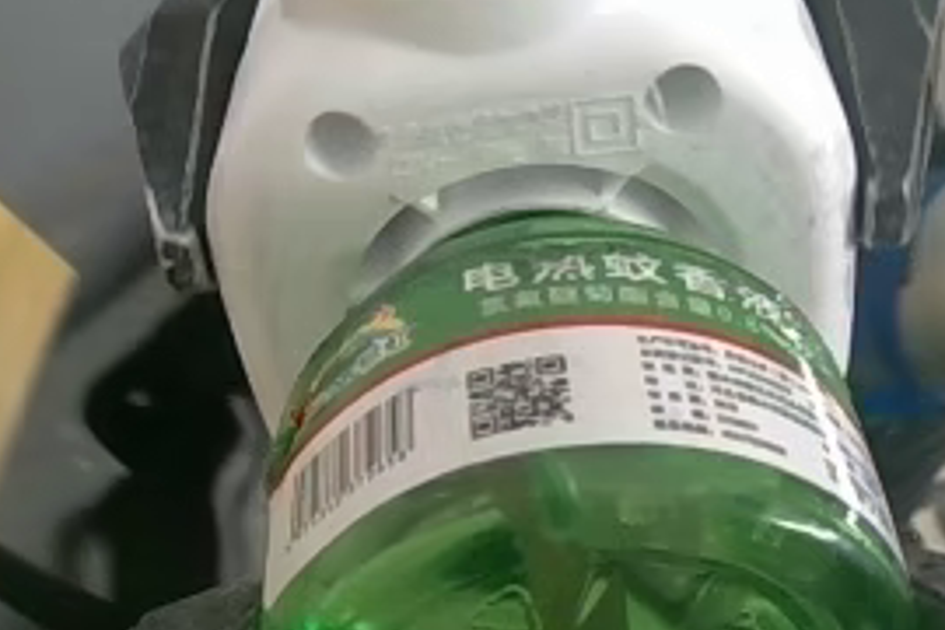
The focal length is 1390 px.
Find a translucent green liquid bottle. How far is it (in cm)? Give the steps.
Pixel: (586, 586)
Opposite edges: (271, 547), (897, 547)
Span in pixels = 897 − 271 = 626 px
Physical span ≈ 3.6 cm
Distance from the camera = focal length × physical span ÷ span in pixels = 1390 × 3.6 ÷ 626 = 8.0 cm
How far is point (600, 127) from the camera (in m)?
0.108
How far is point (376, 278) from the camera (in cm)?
11.7
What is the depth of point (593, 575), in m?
0.077
